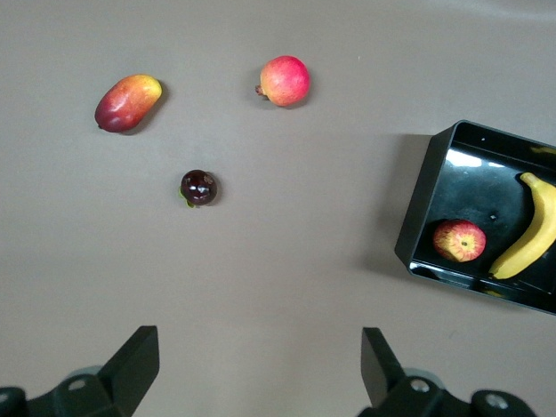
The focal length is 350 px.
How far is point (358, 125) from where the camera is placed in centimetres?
60.0

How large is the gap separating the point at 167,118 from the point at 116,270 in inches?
11.60

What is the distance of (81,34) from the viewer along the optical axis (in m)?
0.60

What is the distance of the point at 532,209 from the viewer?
1.979ft

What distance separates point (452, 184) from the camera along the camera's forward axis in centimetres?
60.4

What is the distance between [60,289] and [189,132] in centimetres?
38.7

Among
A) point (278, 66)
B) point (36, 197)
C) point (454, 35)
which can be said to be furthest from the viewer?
point (36, 197)

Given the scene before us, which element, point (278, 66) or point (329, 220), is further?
point (329, 220)

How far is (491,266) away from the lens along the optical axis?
24.17 inches

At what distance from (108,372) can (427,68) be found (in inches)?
25.11

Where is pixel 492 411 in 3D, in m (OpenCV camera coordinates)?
(0.057, 0.054, 0.090)

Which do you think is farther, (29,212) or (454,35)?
(29,212)

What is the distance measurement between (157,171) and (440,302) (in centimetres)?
56.9

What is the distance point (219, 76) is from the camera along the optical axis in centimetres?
59.8

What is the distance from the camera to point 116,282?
64.1 cm

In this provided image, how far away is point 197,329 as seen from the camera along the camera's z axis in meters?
0.65

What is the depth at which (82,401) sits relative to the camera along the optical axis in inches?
3.75

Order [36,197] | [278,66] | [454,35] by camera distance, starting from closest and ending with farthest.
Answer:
[278,66], [454,35], [36,197]

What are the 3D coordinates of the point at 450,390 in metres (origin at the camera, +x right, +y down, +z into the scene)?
(0.328, 0.347, 0.641)

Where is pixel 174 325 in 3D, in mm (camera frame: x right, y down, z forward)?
(-195, 222, 646)

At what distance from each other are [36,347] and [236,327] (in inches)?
15.41

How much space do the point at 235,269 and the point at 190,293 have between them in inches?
3.78
